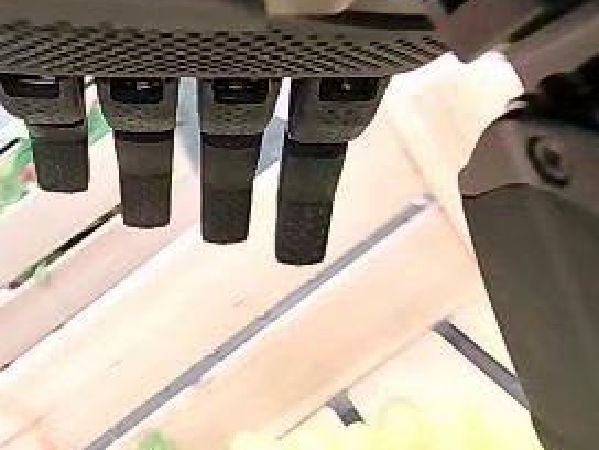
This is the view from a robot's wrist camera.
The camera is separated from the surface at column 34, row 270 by 24.7 inches.
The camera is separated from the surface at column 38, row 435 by 12.9 inches.
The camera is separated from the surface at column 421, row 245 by 14.2 inches.
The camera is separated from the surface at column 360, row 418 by 13.0 inches.
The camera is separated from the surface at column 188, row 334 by 13.5 inches.
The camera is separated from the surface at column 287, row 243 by 6.7 inches.
